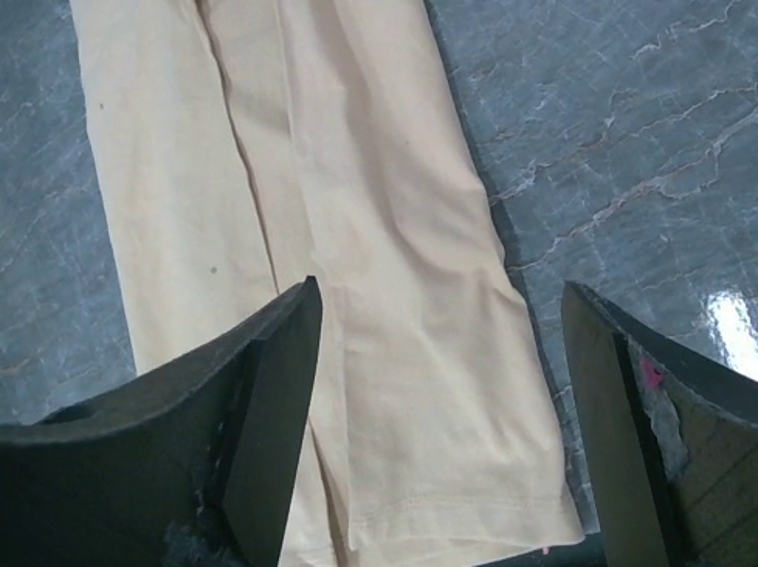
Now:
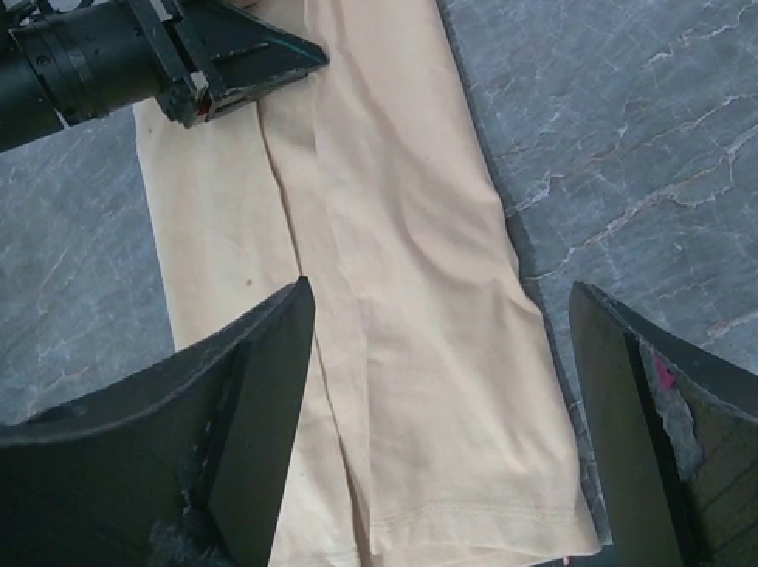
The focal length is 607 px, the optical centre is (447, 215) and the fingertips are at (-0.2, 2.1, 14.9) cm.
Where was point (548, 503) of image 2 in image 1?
[532, 493]
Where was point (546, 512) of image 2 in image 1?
[531, 502]
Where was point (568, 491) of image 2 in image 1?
[553, 481]
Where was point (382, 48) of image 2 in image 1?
[361, 28]
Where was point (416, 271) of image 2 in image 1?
[397, 260]
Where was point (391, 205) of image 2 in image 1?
[371, 192]
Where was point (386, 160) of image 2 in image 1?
[367, 145]
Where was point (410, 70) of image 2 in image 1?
[390, 51]
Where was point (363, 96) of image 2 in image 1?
[342, 78]
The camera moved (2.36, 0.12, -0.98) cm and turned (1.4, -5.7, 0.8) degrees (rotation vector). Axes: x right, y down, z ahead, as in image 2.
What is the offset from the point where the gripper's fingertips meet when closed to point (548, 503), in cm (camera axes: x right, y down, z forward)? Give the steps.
Same point in image 1: (532, 493)
Lens distortion: small
With the camera's turn undone = (532, 493) rotated by (-1.4, 5.7, -0.8) degrees = (600, 515)
Parallax in x = 600 - 548 = 52 px
Pixels from centre = 600 - 447 = 153 px
Depth = (focal length * move right - pixels from centre * move ahead) / parallax = (607 * 2.36 - 153 * (-0.98)) / 52 = (1432.52 - (-149.94)) / 52 = 1582.46 / 52 = 30.4 cm
Right of the camera: about 5.1 cm
Down from the camera: about 14.6 cm
Offset = (right, down, depth) - fingertips = (5.1, 14.6, 30.4) - (-0.2, 2.1, 14.9) = (5.3, 12.5, 15.5) cm
If I closed now, would that point be between the fingertips? no
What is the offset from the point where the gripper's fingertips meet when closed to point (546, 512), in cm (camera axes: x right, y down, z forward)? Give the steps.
Same point in image 1: (531, 502)
Lens distortion: small
With the camera's turn undone = (531, 502) rotated by (-1.4, 5.7, -0.8) degrees = (599, 525)
Parallax in x = 599 - 546 = 53 px
Pixels from centre = 599 - 447 = 152 px
Depth = (focal length * move right - pixels from centre * move ahead) / parallax = (607 * 2.36 - 152 * (-0.98)) / 53 = (1432.52 - (-148.96)) / 53 = 1581.48 / 53 = 29.8 cm
Right of the camera = (x - centre x) * depth / focal length = (546 - 447) * 29.8 / 607 = 4.9 cm
Down from the camera = (y - centre y) * depth / focal length = (512 - 215) * 29.8 / 607 = 14.6 cm
Offset = (right, down, depth) - fingertips = (4.9, 14.6, 29.8) - (-0.2, 2.1, 14.9) = (5.1, 12.5, 14.9) cm
If I closed now, would that point be between the fingertips? no
